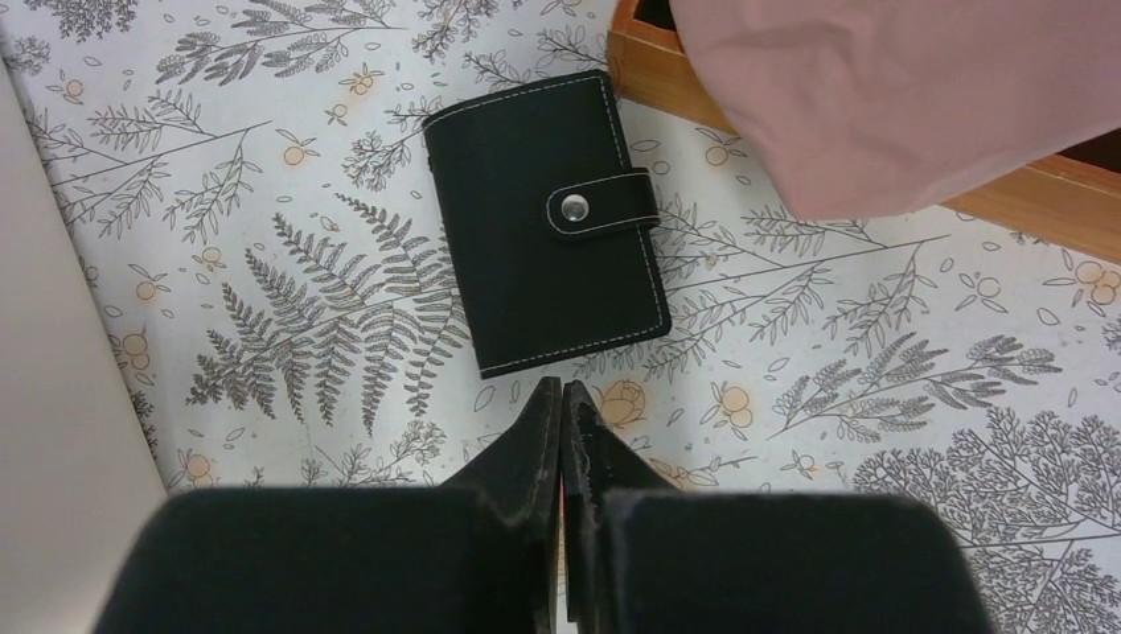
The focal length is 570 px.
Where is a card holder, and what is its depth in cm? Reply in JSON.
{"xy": [542, 192], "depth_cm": 21.3}
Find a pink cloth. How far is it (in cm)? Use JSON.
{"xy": [892, 98], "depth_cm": 14.1}
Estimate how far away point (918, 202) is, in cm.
16.0
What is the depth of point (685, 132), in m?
0.23
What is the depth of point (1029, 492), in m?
0.21
